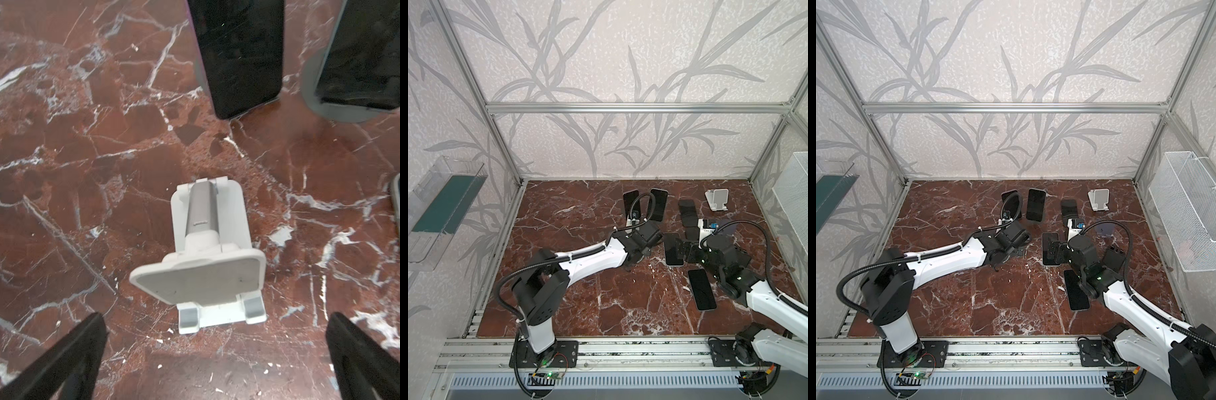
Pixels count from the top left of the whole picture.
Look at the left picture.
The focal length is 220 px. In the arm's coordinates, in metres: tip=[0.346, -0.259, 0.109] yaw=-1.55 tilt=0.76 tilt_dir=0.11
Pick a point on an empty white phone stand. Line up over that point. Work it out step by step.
Empty white phone stand: pixel (201, 256)
Where the gripper would land: (222, 305)
Offset right in the image ≈ -0.005 m
Offset up in the image ≈ 0.028 m
Image right, in the arm's axes = (cos(yaw), sin(yaw)) = (cos(-1.55), sin(-1.55)) = (0.021, -1.000)
Image up, in the arm's axes = (-sin(yaw), cos(yaw)) = (1.000, 0.021)
Move = offset right * image right + offset up * image up = -0.005 * (0.021, -1.000) + 0.028 * (1.000, 0.021) = (0.028, 0.006) m
New position = tip + move = (0.346, -0.259) + (0.028, 0.006) = (0.374, -0.253) m
Length of the move = sqrt(0.028^2 + 0.006^2) = 0.029 m
Lined up before the move (within 0.02 m)? 0.029 >= 0.02, so no
